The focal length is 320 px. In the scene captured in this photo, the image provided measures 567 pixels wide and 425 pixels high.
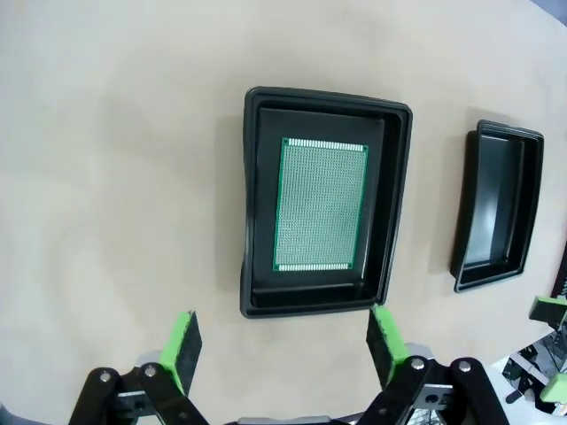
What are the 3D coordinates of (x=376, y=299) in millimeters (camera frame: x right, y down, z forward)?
(90, 80, 295)

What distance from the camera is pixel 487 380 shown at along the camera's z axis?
0.265 ft

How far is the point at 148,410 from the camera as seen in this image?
9.4cm

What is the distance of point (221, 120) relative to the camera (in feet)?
0.81

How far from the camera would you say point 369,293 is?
0.30 m

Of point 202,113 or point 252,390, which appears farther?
point 252,390

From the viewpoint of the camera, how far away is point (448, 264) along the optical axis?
344 millimetres

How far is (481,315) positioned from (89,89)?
1.775 ft

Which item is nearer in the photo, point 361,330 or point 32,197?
point 32,197

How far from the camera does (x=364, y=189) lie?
28.8cm

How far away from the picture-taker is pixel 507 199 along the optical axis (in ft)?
1.11

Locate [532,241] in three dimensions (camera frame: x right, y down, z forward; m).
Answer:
(0.378, 0.037, 0.380)

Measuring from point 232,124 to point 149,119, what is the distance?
6.8 centimetres

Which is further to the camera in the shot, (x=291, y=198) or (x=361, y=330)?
(x=361, y=330)

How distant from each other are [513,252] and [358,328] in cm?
24.2

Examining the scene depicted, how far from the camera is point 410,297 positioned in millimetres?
342

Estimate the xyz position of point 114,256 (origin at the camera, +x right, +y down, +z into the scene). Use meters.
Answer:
(-0.149, 0.035, 0.254)

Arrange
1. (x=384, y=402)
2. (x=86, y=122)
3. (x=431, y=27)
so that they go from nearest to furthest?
1. (x=384, y=402)
2. (x=86, y=122)
3. (x=431, y=27)

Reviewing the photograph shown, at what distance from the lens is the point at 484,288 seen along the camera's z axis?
374 millimetres

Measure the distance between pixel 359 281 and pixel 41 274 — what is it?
31.7cm

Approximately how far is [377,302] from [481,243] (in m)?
0.17

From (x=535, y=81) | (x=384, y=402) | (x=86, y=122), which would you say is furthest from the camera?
(x=535, y=81)

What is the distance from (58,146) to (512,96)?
48.9cm
